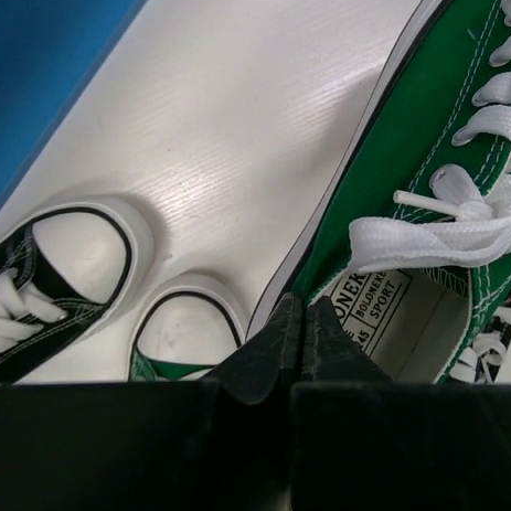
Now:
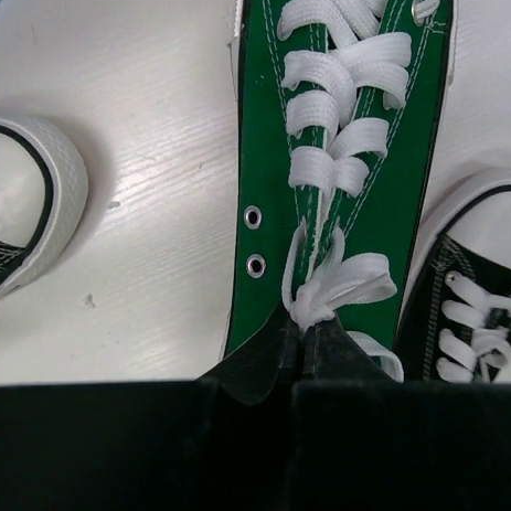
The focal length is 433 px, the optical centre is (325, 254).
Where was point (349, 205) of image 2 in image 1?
moved
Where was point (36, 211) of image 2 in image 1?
[117, 273]
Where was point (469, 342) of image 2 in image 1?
[471, 345]
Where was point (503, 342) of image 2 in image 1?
[499, 343]
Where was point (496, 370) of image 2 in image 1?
[496, 368]
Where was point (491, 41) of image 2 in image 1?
hidden
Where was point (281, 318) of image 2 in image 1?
on the gripper
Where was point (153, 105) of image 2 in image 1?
[199, 178]
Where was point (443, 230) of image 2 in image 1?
hidden
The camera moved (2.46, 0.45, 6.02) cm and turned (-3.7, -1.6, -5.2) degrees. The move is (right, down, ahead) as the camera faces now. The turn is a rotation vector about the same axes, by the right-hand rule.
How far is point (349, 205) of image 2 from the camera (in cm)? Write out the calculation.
In image 1: it moved, so can't triangulate
Estimated depth ≈ 14.4 cm
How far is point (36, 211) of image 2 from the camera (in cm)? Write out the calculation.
In image 1: (117, 273)
Lens distortion: small
With the camera's turn undone = (117, 273) rotated by (3.7, 1.6, 5.2) degrees = (132, 227)
Parallax in x = 132 − 36 = 96 px
Pixels from centre = 132 − 325 = -193 px
Depth = (focal length × move right − pixels from centre × move ahead) ÷ parallax = (433 × 2.46 − (-193) × 6.02) ÷ 96 = (1065.18 − (-1161.86)) ÷ 96 = 2227.04 ÷ 96 = 23.2 cm
